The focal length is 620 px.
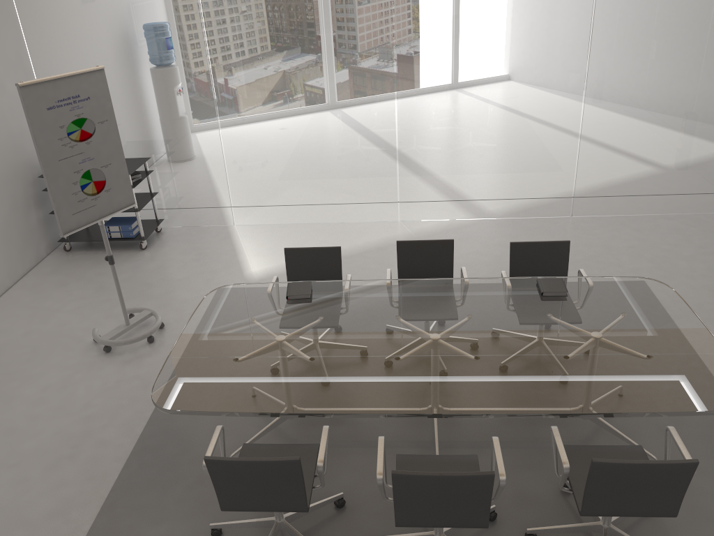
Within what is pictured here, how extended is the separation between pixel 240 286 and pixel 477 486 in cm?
225

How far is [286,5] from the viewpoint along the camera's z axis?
5969 mm

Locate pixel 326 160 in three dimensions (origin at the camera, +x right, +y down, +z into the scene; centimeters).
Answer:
(-33, -116, 665)

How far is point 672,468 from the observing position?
8.28 feet

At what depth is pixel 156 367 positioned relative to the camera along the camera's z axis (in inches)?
184

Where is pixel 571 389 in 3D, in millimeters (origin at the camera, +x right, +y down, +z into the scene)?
(1064, 600, 3069)

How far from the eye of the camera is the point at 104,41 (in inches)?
245

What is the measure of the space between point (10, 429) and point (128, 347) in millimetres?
1043

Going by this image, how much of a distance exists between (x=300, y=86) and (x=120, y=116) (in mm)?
1979

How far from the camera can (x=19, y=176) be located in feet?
20.3

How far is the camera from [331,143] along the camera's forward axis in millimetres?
6566

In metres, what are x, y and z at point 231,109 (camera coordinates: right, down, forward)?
(-1.31, -1.65, 6.47)

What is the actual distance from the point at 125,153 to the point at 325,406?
481 centimetres

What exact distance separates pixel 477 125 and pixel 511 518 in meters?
4.20

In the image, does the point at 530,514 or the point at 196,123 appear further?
the point at 196,123

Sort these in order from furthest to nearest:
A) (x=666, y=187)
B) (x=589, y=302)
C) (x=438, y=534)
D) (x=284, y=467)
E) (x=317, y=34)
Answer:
(x=666, y=187) > (x=317, y=34) > (x=589, y=302) > (x=438, y=534) > (x=284, y=467)

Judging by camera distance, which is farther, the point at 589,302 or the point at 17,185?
the point at 17,185

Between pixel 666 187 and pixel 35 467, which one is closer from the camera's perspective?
pixel 35 467

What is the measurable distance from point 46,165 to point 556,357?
347 centimetres

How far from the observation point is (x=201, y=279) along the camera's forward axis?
233 inches

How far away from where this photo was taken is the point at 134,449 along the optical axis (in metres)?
3.89

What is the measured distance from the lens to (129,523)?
11.1 ft

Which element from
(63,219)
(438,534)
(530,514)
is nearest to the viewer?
(438,534)
